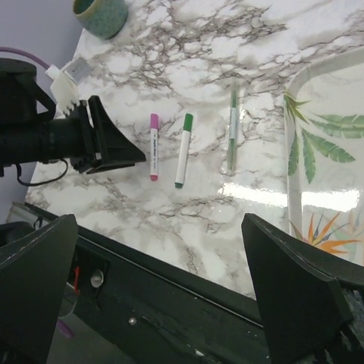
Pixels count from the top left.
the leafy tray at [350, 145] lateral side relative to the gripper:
right
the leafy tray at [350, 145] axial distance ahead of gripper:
17 centimeters
